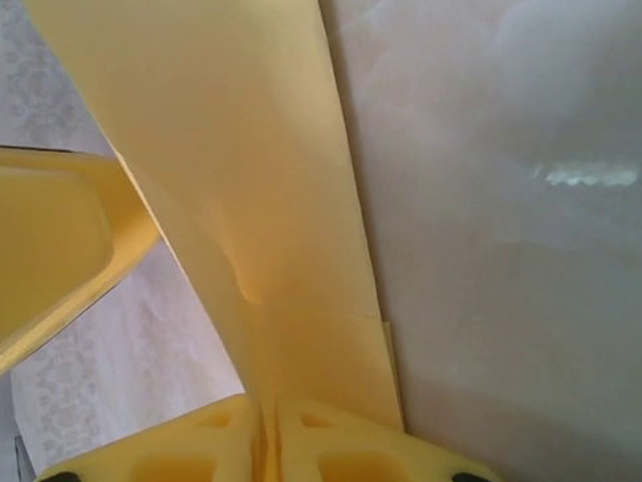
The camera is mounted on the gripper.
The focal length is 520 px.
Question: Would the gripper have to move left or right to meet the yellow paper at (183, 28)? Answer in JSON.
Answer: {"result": "left"}

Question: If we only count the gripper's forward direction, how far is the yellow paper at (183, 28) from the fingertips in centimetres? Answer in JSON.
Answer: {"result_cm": 4.8}

